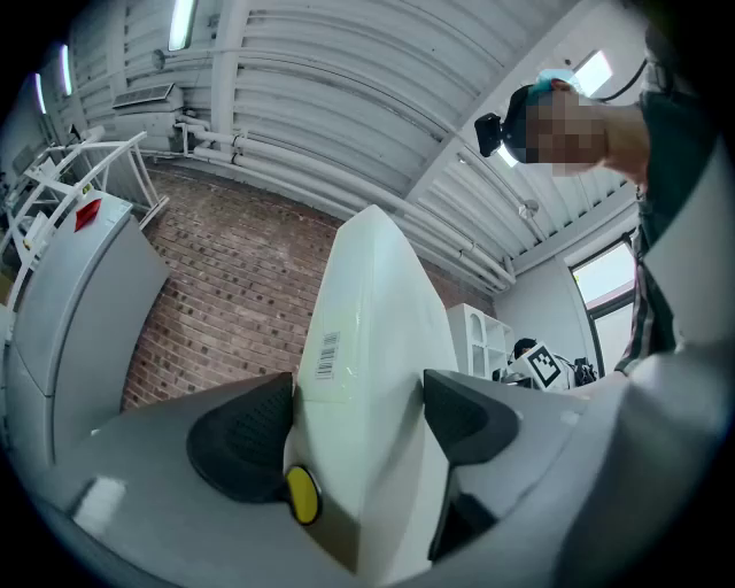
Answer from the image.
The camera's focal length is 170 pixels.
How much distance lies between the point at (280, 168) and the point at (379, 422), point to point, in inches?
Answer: 66.2 inches.
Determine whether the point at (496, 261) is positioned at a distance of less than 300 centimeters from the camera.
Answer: Yes.
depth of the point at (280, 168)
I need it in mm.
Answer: 1158 millimeters.
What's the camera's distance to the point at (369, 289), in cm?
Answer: 9.5 centimeters.
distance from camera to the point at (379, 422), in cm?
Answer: 6.6 centimeters.
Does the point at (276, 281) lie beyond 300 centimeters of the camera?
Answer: No.
